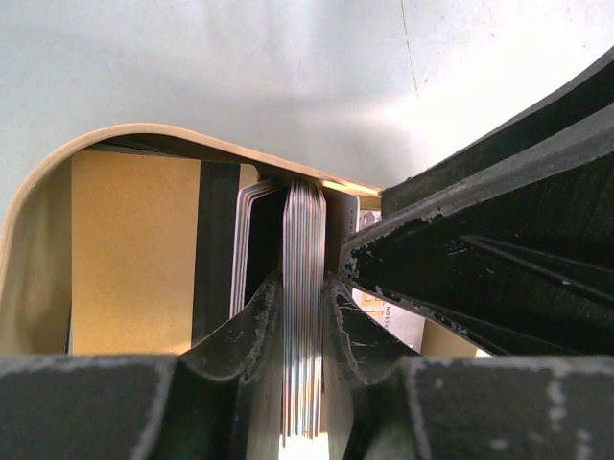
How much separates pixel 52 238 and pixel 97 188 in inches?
0.74

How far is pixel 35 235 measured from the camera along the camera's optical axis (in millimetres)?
111

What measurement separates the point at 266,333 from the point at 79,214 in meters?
0.07

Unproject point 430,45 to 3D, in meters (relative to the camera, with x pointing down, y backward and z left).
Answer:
(-0.087, -0.194, -0.058)

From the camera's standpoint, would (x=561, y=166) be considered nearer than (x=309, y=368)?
Yes

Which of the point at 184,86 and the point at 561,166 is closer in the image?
the point at 561,166

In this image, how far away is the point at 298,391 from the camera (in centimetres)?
13.2

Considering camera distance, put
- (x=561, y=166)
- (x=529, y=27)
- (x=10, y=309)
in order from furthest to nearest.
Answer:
(x=529, y=27), (x=10, y=309), (x=561, y=166)

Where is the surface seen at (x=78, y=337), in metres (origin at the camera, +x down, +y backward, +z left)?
(0.032, -0.123, 0.068)

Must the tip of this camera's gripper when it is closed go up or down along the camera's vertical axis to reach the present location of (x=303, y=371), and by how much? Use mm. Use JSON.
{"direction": "down", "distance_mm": 27}

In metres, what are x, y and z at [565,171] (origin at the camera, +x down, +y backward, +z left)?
(-0.011, -0.078, -0.049)

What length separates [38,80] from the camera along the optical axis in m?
0.13

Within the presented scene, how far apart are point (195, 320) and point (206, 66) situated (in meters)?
0.09

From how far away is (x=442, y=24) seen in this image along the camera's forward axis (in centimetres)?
19.4

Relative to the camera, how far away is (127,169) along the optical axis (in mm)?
118

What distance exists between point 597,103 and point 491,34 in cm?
12.4

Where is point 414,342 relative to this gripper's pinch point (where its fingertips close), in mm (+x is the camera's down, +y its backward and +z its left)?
(39, -60, -56)

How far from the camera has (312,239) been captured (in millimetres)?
130

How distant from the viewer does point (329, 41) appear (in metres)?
0.17

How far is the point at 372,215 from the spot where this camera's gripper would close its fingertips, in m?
0.04

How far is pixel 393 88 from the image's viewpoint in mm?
191

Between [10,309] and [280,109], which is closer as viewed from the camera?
[10,309]

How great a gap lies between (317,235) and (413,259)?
3.6cm

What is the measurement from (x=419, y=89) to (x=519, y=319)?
135mm

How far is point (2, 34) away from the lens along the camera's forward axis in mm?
128

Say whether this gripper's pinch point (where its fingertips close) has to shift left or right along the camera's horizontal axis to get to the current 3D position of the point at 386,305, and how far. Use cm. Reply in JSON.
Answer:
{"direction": "right", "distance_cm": 3.8}

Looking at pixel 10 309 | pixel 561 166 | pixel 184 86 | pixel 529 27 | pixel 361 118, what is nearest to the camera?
pixel 561 166
